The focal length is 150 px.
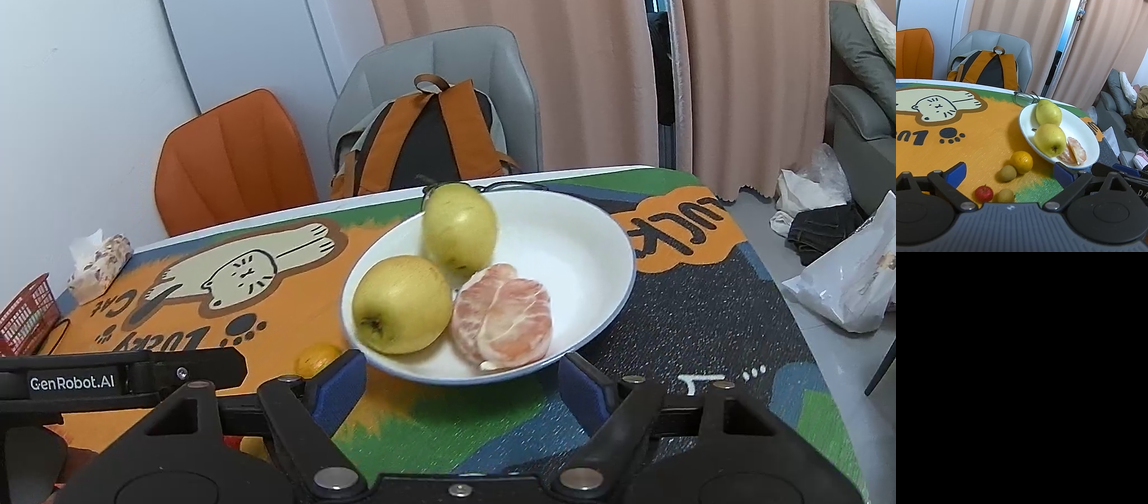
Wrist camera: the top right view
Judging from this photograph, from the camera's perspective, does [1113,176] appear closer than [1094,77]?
Yes

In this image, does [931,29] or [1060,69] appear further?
[1060,69]

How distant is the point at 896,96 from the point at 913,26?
797mm

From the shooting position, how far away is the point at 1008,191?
0.188 meters

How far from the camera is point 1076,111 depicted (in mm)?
513

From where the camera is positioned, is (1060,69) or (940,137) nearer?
(940,137)

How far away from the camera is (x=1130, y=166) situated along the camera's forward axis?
841mm

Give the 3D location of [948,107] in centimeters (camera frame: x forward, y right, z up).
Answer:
(32.3, -18.1, 4.7)

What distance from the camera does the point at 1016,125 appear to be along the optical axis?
34.5cm

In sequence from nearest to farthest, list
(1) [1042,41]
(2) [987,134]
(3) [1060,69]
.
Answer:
(2) [987,134]
(1) [1042,41]
(3) [1060,69]

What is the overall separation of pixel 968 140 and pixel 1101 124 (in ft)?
6.229

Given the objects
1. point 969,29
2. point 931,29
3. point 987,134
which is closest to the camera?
point 987,134

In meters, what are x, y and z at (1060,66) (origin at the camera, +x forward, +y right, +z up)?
(1.503, 0.448, 0.670)

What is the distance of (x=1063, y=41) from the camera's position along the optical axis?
4.572 ft

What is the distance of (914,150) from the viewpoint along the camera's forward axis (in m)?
0.205

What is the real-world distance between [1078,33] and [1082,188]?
5.477ft

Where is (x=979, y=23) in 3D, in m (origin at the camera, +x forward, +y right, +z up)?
(1.097, -0.388, 1.011)

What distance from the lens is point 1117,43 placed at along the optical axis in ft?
4.441

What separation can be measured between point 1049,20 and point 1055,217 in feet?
5.287

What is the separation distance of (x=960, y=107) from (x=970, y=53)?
0.498 m

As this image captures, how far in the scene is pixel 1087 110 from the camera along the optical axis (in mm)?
1987

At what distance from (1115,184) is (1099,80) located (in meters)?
2.012

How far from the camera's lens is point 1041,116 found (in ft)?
1.074
